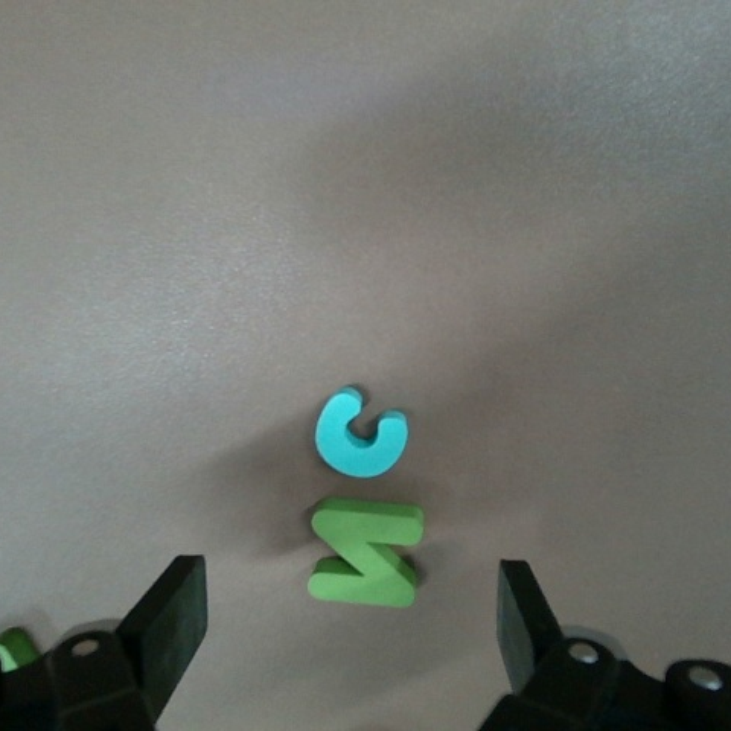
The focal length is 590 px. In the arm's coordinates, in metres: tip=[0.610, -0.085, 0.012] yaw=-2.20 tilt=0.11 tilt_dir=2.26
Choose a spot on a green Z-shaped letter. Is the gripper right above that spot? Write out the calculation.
Green Z-shaped letter: pixel (364, 552)
Spot straight below the gripper: (354, 575)
Gap right in the image: about 0.004 m
Gap up in the image: about 0.008 m
Image right, in the arm's axes = (cos(yaw), sin(yaw)) = (cos(-2.20), sin(-2.20)) = (-0.589, -0.808)
Image up, in the arm's axes = (-sin(yaw), cos(yaw)) = (0.808, -0.589)
Move = gap right * image right + gap up * image up = 0.004 * (-0.589, -0.808) + 0.008 * (0.808, -0.589) = (0.004, -0.008) m
Goal = tip + move = (0.610, -0.085) + (0.004, -0.008) = (0.614, -0.093) m
Length of the move = sqrt(0.004^2 + (-0.008)^2) = 0.009 m
Lined up (within 0.02 m)? 0.009 < 0.02, so yes
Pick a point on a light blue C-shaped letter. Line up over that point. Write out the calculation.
Light blue C-shaped letter: pixel (360, 460)
Spot straight below the gripper: (354, 575)
Gap right in the image: about 0.003 m
Gap up in the image: about 0.037 m
Image right, in the arm's axes = (cos(yaw), sin(yaw)) = (cos(-2.20), sin(-2.20)) = (-0.589, -0.808)
Image up, in the arm's axes = (-sin(yaw), cos(yaw)) = (0.808, -0.589)
Move = gap right * image right + gap up * image up = 0.003 * (-0.589, -0.808) + 0.037 * (0.808, -0.589) = (0.028, -0.024) m
Goal = tip + move = (0.610, -0.085) + (0.028, -0.024) = (0.638, -0.109) m
Length of the move = sqrt(0.028^2 + (-0.024)^2) = 0.037 m
Already lined up (within 0.02 m)? 0.037 >= 0.02, so no
